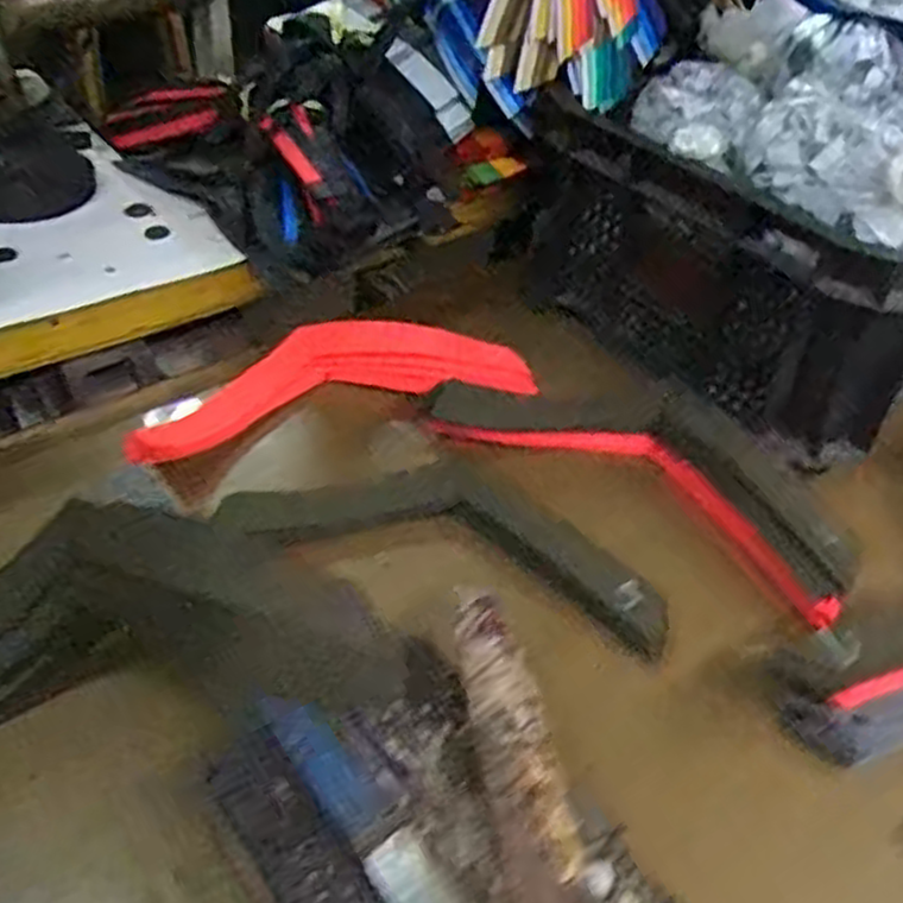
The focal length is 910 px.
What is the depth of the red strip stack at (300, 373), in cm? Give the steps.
Endpoints: (124, 445), (531, 370)
Actual size ≈ 36.1 cm
Apparent size = √((531 − 124)² + (445 − 370)²) = 414 px
Depth = focal length × actual size / apparent size = 910 × 36.1 / 414 = 79.4 cm
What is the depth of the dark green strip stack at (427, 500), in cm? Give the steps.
Endpoints: (223, 499), (667, 636)
Actual size ≈ 34.1 cm
Apparent size = √((667 − 223)² + (636 − 499)²) = 465 px
Depth = focal length × actual size / apparent size = 910 × 34.1 / 465 = 66.7 cm
